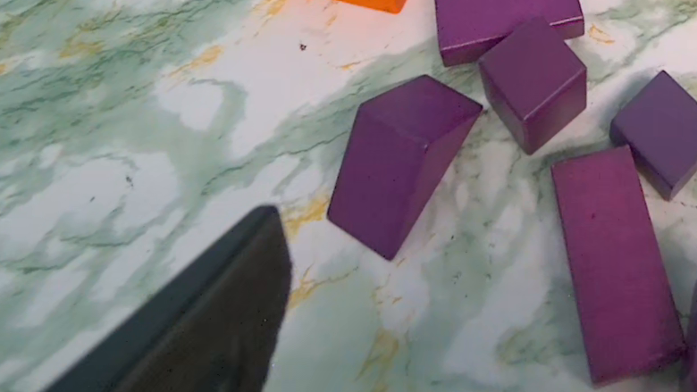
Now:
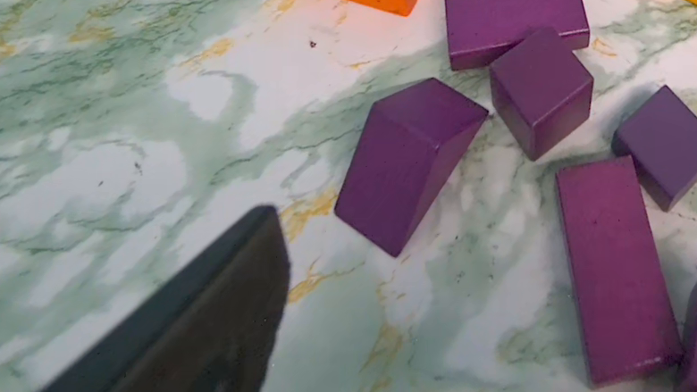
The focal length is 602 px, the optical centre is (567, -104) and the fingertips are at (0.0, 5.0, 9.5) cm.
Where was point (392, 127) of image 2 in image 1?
[380, 129]
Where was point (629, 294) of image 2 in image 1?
[629, 289]
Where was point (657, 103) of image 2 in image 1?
[655, 89]
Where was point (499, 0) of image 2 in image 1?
out of view
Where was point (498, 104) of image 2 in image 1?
[491, 98]
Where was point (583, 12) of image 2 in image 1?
[576, 0]
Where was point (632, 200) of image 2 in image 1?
[631, 191]
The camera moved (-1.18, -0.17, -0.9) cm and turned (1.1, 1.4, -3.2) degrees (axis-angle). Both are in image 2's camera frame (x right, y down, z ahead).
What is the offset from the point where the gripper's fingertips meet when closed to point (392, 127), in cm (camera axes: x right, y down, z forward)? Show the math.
In image 1: (380, 129)
Lens distortion: small
Without the rotation = (380, 129) rotated by (-1.1, -1.4, 3.2) degrees = (349, 133)
Parallax in x = 349 - 392 = -43 px
Pixels from centre = 349 - 567 = -218 px
Depth = (focal length · move right - pixels from centre · move ahead) / parallax = (602 · (-1.18) - (-218) · (-0.9)) / (-43) = (-710.36 - 196.2) / (-43) = -906.56 / (-43) = 21.1 cm
Right of the camera ≈ -6.2 cm
Down from the camera ≈ 7.6 cm
From the fingertips = (right, down, depth) - fingertips = (-6.2, 7.6, 21.1) - (0.0, 5.0, 9.5) = (-6.2, 2.6, 11.6) cm
Between the fingers? no
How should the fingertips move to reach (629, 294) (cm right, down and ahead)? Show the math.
In image 1: (629, 289)
Lens distortion: small
Without the rotation = (629, 289) rotated by (-1.1, -1.4, 3.2) degrees = (592, 307)
Parallax in x = 592 - 629 = -37 px
Pixels from centre = 592 - 567 = 25 px
Depth = (focal length · move right - pixels from centre · move ahead) / parallax = (602 · (-1.18) - 25 · (-0.9)) / (-37) = (-710.36 - (-22.5)) / (-37) = -687.86 / (-37) = 18.6 cm
Right of the camera ≈ 1.9 cm
Down from the camera ≈ 11.6 cm
From the fingertips = (right, down, depth) - fingertips = (1.9, 11.6, 18.6) - (0.0, 5.0, 9.5) = (1.9, 6.6, 9.1) cm
Between the fingers? no
